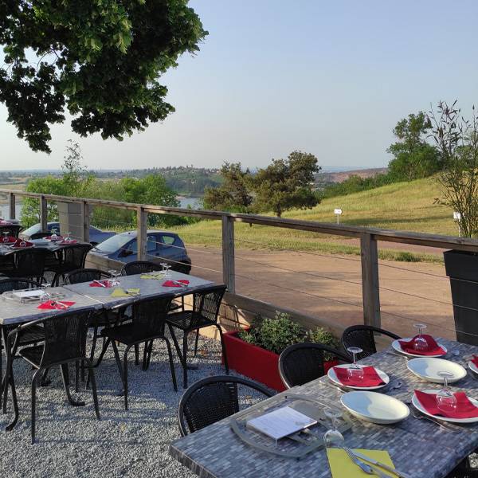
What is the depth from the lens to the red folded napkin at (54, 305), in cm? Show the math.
Edge pixels: (39, 304), (73, 305)
Real size across the line of sight ~ 27.6 cm
Size in the image = sqrt((73 - 39)**2 + (305 - 304)**2) = 34 px
Focal length ~ 500 px
Distance = focal length * real size / size in the image = 500 * 27.6 / 34 = 405.9 cm
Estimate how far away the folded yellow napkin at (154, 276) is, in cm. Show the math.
Edge pixels: (140, 275), (166, 275)
Real size across the line of sight ~ 26.9 cm
Size in the image = 166 - 140 = 26 px
Distance = focal length * real size / size in the image = 500 * 26.9 / 26 = 517.3 cm
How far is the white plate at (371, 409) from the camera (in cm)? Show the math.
Edge pixels: (340, 398), (409, 415)
Real size across the line of sight ~ 30.8 cm
Size in the image = sqrt((409 - 340)**2 + (415 - 398)**2) = 71 px
Distance = focal length * real size / size in the image = 500 * 30.8 / 71 = 216.9 cm
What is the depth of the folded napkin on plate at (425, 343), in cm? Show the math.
Edge pixels: (400, 347), (442, 347)
Real size across the line of sight ~ 25.3 cm
Size in the image = 442 - 400 = 42 px
Distance = focal length * real size / size in the image = 500 * 25.3 / 42 = 301.2 cm
